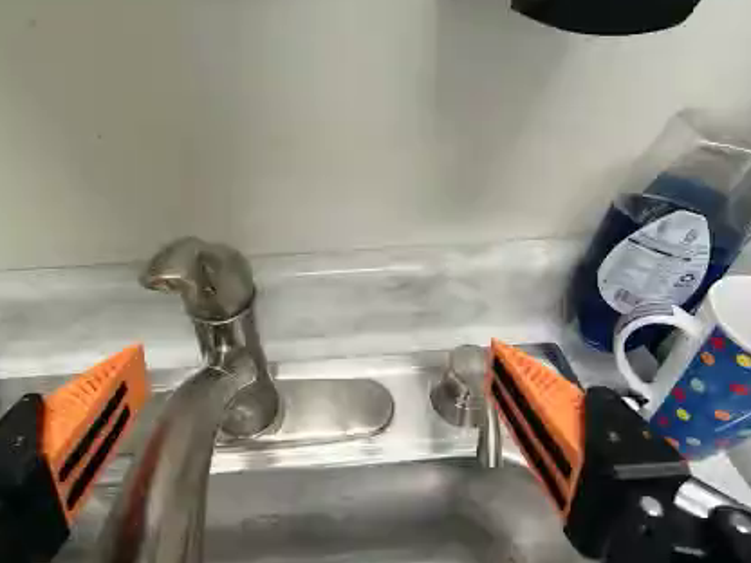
[request] To hold on to the blue soap bottle at (x=695, y=195) with a single half-width crop, which side should I cut away, left or right?
[reply] Left
[request] Because of the blue soap bottle at (x=695, y=195), which side of the frame is the safe lane, right or left?
[reply] Left
